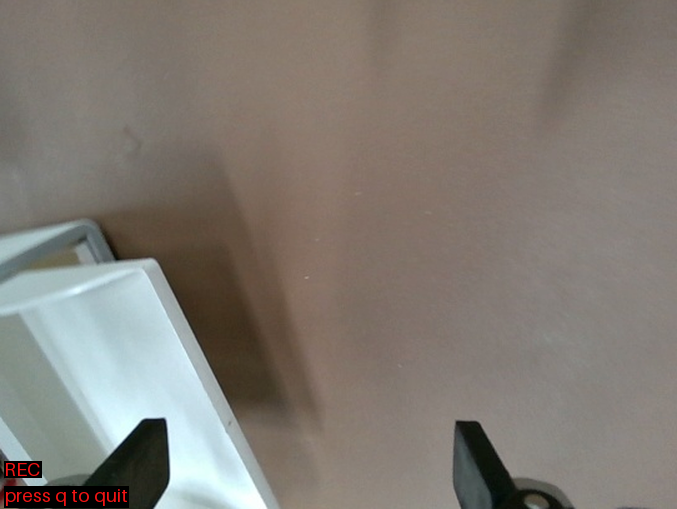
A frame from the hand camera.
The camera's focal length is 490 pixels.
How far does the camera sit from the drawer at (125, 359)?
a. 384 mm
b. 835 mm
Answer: a
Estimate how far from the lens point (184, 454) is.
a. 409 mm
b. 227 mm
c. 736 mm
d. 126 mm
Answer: a
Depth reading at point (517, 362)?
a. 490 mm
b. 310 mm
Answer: b
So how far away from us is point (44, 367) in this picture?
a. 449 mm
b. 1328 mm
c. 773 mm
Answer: a
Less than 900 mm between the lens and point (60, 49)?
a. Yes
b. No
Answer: a
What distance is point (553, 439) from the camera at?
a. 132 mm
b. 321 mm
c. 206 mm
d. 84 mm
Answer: b
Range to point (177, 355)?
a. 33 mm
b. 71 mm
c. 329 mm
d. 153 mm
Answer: c
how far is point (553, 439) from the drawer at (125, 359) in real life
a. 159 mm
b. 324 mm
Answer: b
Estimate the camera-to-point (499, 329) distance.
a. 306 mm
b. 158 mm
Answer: a
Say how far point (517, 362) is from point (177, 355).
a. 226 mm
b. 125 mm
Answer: a
